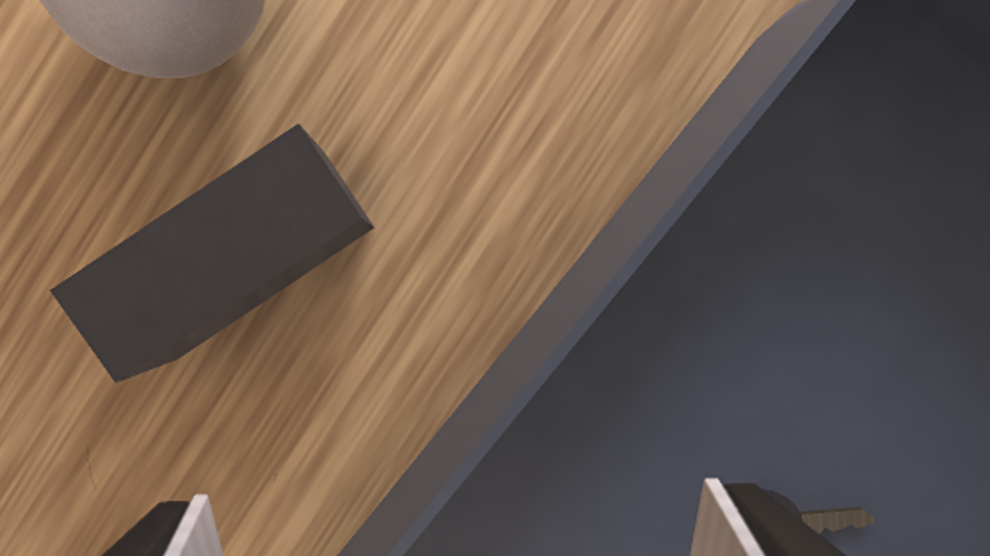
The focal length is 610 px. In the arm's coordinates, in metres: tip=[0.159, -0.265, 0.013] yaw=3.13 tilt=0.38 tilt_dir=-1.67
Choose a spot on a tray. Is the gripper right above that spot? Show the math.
Tray: pixel (727, 370)
Going straight down, the gripper lands at: (437, 378)
Gap right in the picture ≈ 0.085 m
Gap up in the picture ≈ 0.000 m
Picture right, in the arm's axes = (cos(yaw), sin(yaw)) = (cos(3.13), sin(3.13)) = (-1.000, 0.012)
Picture up, in the arm's axes = (-sin(yaw), cos(yaw)) = (-0.012, -1.000)
Move = gap right × picture right + gap up × picture up = 0.085 × (-1.000, 0.012) + 0.000 × (-0.012, -1.000) = (-0.085, 0.001) m
New position = tip + move = (0.159, -0.265) + (-0.085, 0.001) = (0.074, -0.264) m
Distance to move = √((-0.085)² + 0.001²) = 0.085 m
Lined up (within 0.02 m)? 0.085 ≥ 0.02, so no
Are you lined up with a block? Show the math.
Block: pixel (214, 256)
Going straight down, the gripper lands at: (437, 378)
Gap right in the picture ≈ -0.052 m
Gap up in the picture ≈ 0.037 m
Picture right, in the arm's axes = (cos(yaw), sin(yaw)) = (cos(3.13), sin(3.13)) = (-1.000, 0.012)
Picture up, in the arm's axes = (-sin(yaw), cos(yaw)) = (-0.012, -1.000)
Move = gap right × picture right + gap up × picture up = -0.052 × (-1.000, 0.012) + 0.037 × (-0.012, -1.000) = (0.052, -0.038) m
New position = tip + move = (0.159, -0.265) + (0.052, -0.038) = (0.211, -0.303) m
Distance to move = √(0.052² + (-0.038)²) = 0.064 m
Lined up (within 0.02 m)? 0.064 ≥ 0.02, so no
